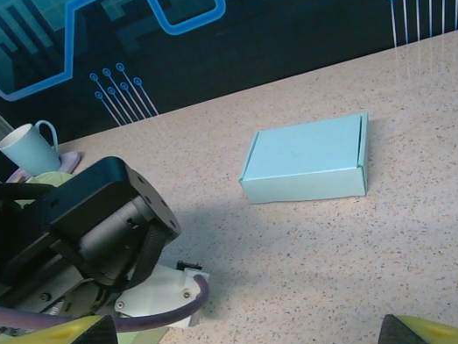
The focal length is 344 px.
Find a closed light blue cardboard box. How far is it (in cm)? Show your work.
Pixel: (306, 158)
Endpoints: (244, 166), (366, 154)
Apparent size = √((366 − 244)² + (166 − 154)²) = 123 px
Real size ≈ 15.3 cm
Depth = focal length × real size ÷ apparent size = 344 × 15.3 ÷ 123 = 42.8 cm
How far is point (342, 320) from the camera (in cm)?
31.2
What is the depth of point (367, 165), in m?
0.408
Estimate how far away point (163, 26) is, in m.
0.634
